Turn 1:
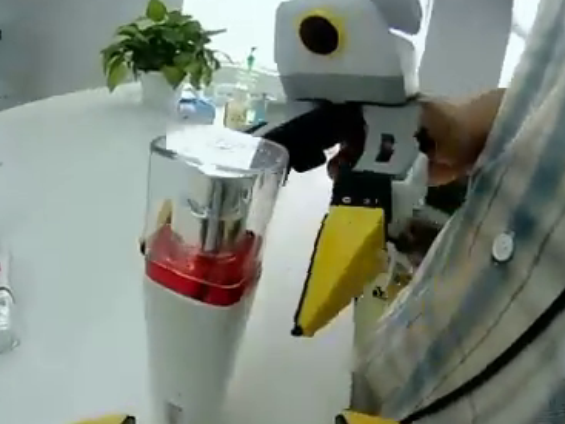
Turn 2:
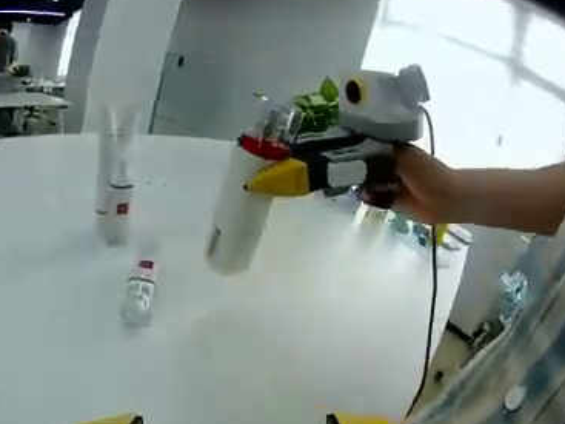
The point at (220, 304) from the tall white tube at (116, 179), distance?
20.2 cm
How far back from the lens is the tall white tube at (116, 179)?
36.6 cm
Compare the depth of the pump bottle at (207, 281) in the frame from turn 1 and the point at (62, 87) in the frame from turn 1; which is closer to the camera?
the pump bottle at (207, 281) in the frame from turn 1
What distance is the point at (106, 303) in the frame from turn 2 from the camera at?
28.4 cm
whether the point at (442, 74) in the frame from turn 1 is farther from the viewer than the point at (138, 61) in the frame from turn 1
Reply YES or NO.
YES
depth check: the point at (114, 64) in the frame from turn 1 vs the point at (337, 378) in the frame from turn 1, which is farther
the point at (114, 64) in the frame from turn 1
